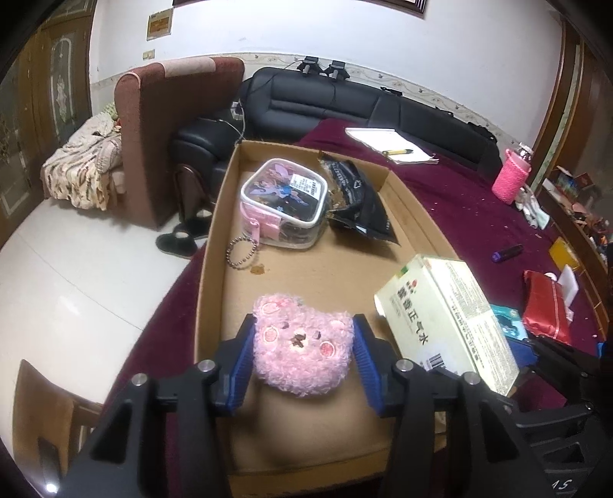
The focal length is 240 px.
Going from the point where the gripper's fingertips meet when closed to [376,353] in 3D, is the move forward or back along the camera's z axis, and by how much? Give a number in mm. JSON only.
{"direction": "back", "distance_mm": 45}

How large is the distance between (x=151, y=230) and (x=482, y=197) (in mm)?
1542

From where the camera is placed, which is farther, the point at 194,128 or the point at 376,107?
the point at 376,107

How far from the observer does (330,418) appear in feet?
0.375

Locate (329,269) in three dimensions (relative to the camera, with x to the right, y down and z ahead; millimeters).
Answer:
(19, 9, 189)

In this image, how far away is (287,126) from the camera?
48.27 inches

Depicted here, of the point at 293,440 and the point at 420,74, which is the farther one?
the point at 420,74

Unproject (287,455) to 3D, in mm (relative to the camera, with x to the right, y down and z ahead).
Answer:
(-10, 107, 94)

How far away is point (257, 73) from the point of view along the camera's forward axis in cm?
116.5

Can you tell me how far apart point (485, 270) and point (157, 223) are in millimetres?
1443

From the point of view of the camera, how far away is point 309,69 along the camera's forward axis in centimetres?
115.1

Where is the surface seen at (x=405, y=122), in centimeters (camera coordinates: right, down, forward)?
(60.8, -83.1, 117.5)

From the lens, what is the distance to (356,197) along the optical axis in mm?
203

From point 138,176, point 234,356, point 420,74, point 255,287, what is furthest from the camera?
point 420,74

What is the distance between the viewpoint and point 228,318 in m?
0.143

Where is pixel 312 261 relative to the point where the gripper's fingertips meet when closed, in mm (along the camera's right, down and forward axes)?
(6, -32, 60)

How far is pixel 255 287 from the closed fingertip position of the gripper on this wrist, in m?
0.050

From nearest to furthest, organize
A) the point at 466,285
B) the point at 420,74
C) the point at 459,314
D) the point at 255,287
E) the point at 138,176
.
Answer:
the point at 459,314, the point at 466,285, the point at 255,287, the point at 138,176, the point at 420,74

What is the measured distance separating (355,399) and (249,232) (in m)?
0.145

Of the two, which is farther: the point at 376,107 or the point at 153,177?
the point at 376,107

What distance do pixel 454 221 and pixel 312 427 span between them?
0.345 meters

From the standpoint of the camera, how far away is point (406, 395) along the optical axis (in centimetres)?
6.3

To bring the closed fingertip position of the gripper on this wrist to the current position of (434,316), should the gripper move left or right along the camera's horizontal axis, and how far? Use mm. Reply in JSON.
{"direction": "right", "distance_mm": 69}

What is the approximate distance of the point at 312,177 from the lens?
0.227 m

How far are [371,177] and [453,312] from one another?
239 millimetres

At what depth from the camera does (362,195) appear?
0.661 ft

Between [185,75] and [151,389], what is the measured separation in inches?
51.75
